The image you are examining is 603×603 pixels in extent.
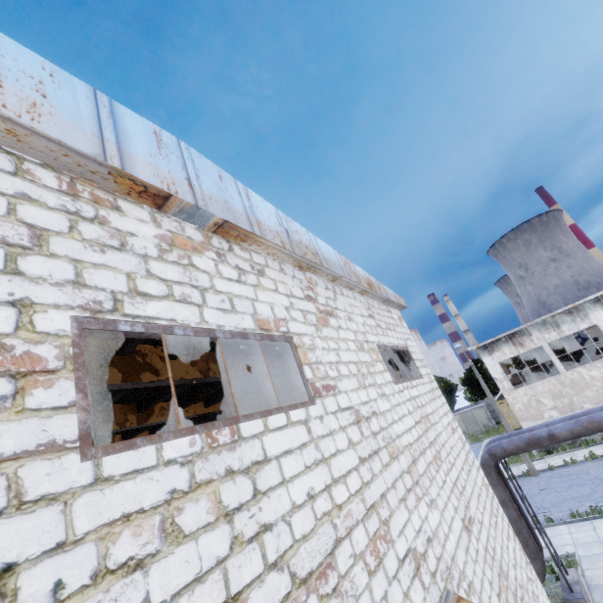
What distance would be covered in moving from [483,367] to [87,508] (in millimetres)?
58201

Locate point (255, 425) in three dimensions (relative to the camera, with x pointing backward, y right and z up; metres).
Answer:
(-3.25, -0.48, -1.29)

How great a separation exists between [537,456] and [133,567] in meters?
33.3

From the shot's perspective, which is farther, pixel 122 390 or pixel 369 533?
pixel 122 390

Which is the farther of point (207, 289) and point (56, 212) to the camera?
point (207, 289)

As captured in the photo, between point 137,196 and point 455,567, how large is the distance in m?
7.23

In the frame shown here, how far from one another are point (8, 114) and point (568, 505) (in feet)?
83.4

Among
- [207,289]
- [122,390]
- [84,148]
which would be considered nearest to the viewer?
[84,148]

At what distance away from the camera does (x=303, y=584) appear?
2.75m

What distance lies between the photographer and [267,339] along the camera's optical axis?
4240 mm

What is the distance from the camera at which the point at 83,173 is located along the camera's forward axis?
3.07 m

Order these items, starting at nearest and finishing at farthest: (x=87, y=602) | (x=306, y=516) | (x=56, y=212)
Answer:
(x=87, y=602), (x=56, y=212), (x=306, y=516)

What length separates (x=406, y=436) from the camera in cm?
626

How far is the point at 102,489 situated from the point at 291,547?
179 centimetres

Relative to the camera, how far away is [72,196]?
2.92 m

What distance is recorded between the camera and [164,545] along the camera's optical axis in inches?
82.2

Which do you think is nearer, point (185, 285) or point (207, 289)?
point (185, 285)

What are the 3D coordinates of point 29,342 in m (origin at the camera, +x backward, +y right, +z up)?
(-2.08, -1.79, -0.27)

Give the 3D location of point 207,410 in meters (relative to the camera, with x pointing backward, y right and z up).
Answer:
(-14.03, -4.22, -4.89)

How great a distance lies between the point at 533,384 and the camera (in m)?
26.7

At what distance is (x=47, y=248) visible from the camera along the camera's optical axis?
249 centimetres

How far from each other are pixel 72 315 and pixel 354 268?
6.93 m

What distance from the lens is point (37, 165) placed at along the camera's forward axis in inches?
110
